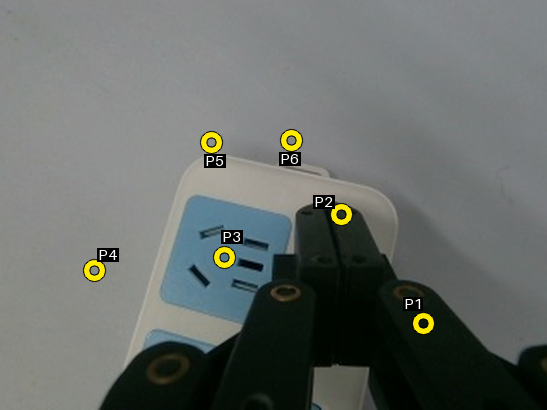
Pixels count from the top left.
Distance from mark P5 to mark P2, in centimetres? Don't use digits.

seven centimetres

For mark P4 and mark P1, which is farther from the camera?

mark P4

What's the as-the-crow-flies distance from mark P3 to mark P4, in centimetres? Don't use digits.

seven centimetres

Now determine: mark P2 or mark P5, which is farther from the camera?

mark P5

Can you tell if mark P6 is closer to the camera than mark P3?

no

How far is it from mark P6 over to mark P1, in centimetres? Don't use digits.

ten centimetres

